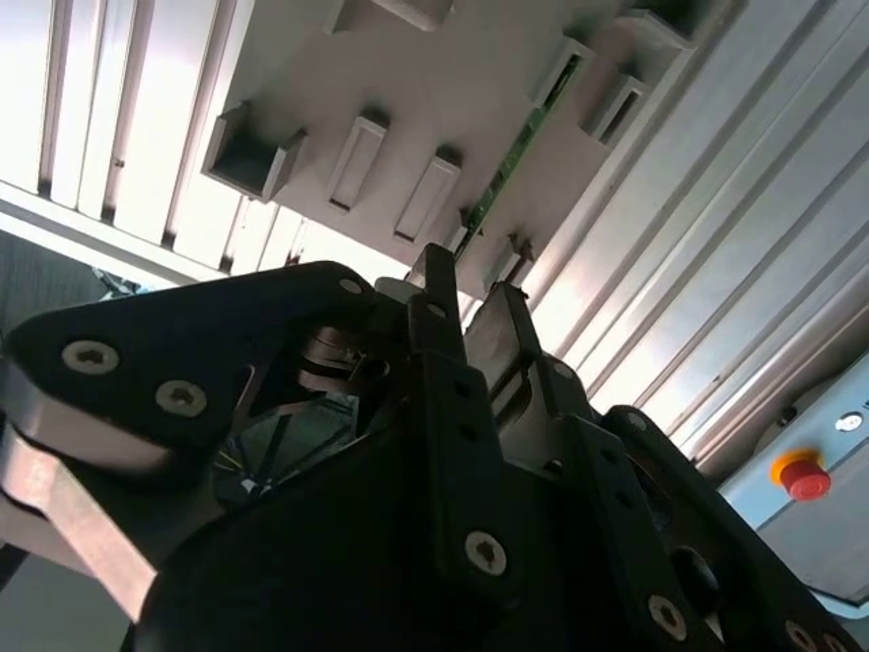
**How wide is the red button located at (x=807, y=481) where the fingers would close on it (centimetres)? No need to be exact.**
3 centimetres

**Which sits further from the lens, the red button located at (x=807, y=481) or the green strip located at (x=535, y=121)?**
The red button

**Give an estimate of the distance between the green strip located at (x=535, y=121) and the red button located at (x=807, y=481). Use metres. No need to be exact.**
0.31 metres

